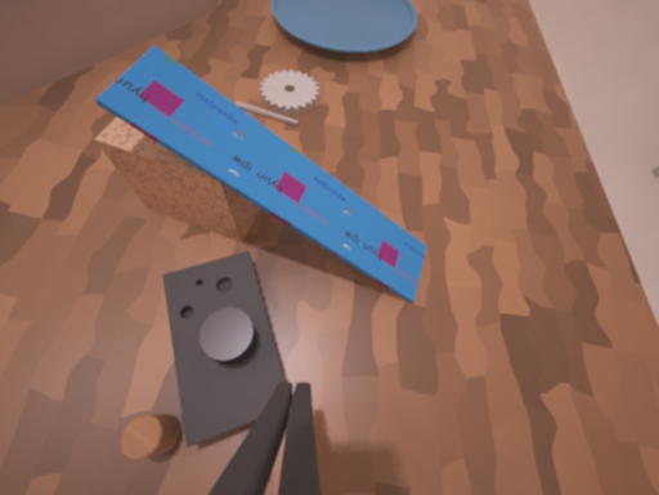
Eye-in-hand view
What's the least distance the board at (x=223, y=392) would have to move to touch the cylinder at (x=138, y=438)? Approx. 0.3 inches.
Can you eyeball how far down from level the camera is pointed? Approx. 62°.
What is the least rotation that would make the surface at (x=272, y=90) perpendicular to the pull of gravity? Approx. 1°.
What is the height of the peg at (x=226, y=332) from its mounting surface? Approx. 0.7 inches.
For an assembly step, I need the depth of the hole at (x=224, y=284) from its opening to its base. Approx. 0.2 inches.
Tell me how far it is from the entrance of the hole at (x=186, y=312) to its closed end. Approx. 0.3 inches.
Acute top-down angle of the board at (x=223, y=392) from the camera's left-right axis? Approx. 70°.
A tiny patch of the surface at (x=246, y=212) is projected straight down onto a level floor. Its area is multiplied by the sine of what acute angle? Approx. 0°.
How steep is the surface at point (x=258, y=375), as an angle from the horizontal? Approx. 0°.
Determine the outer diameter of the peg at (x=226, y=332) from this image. Approx. 1.1 inches.
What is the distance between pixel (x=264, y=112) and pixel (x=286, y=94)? Approx. 1.2 inches.
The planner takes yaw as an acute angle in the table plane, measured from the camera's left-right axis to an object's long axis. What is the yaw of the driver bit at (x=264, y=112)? Approx. 20°.
